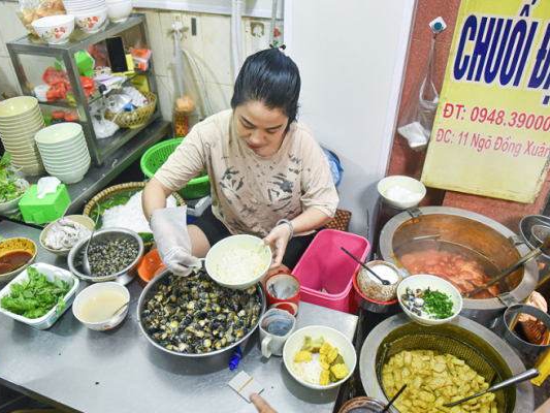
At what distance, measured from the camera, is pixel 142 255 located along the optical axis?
198 cm

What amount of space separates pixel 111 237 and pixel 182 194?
1.06 meters

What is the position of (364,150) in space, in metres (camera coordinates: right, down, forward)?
(0.67, -0.42, 2.89)

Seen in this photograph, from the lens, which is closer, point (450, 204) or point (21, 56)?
point (450, 204)

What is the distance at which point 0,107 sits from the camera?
2.75 meters

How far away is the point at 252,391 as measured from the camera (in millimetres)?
1511

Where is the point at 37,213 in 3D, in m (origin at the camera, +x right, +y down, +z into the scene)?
(-1.60, 0.05, 2.51)

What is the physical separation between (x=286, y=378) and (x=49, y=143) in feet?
7.49

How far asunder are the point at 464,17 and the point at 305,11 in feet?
3.12

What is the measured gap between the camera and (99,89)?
2978mm

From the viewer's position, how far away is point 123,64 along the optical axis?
321 cm

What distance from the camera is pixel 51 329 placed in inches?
67.7

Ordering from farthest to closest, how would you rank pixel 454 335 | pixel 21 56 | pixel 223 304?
pixel 21 56 > pixel 454 335 > pixel 223 304

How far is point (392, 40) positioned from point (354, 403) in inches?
81.4

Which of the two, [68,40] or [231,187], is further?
[68,40]

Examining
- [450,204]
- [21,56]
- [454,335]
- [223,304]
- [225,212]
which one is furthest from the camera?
[21,56]

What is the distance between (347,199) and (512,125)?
122cm

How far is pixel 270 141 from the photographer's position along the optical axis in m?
1.88

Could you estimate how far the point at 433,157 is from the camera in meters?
2.81

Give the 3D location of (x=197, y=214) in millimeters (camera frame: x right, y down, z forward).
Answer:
(-625, 63, 3050)

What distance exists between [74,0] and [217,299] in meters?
2.39

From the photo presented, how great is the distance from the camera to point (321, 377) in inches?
59.8

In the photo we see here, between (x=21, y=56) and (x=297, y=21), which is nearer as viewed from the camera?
(x=297, y=21)
